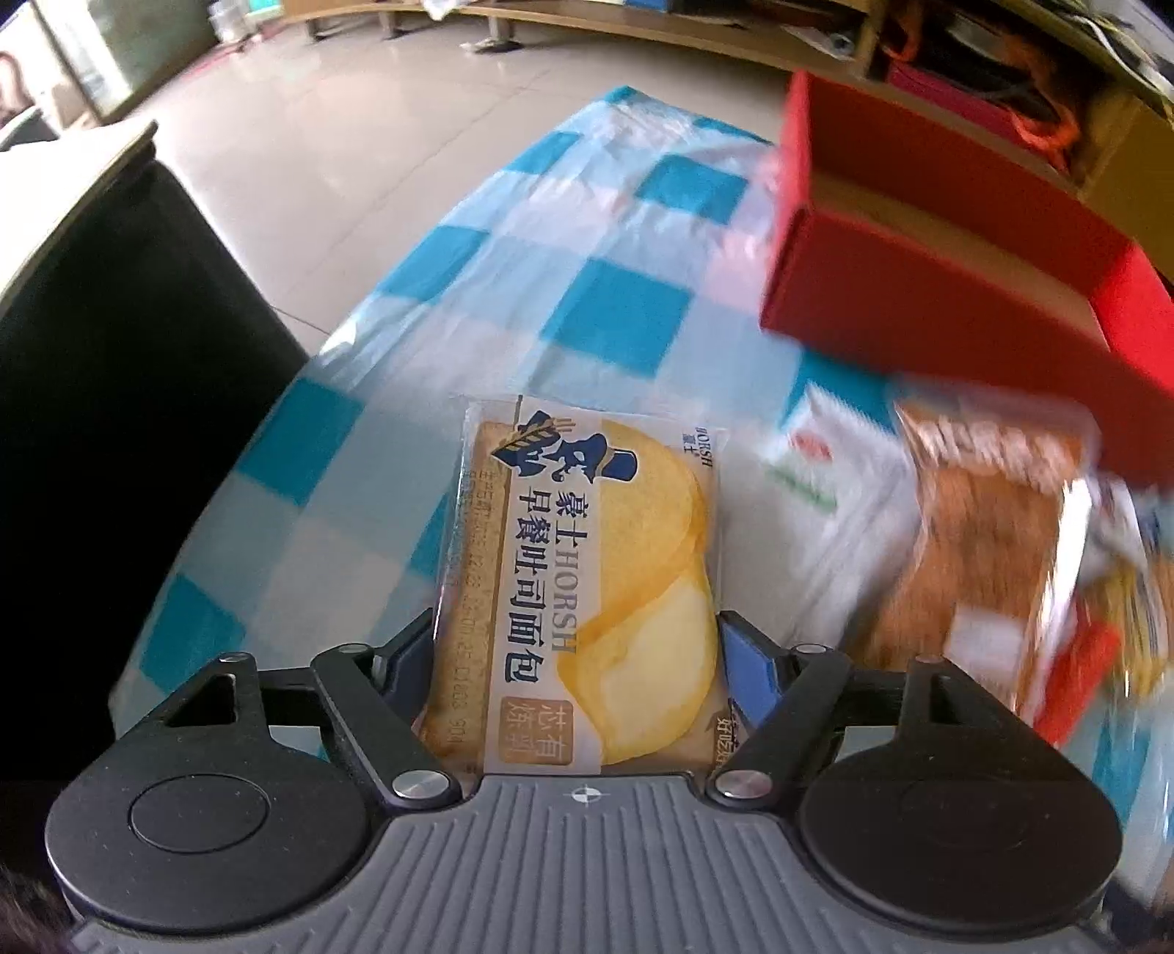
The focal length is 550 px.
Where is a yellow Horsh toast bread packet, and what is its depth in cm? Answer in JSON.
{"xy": [580, 654], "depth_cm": 12.0}
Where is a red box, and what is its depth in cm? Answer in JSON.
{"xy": [858, 289], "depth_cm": 18.2}
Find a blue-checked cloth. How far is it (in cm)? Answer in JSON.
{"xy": [601, 273], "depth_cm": 24.7}
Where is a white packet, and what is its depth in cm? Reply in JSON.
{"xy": [821, 514], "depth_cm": 19.3}
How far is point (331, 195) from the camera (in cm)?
70.6
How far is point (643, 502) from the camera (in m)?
0.129
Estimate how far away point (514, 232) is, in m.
0.260
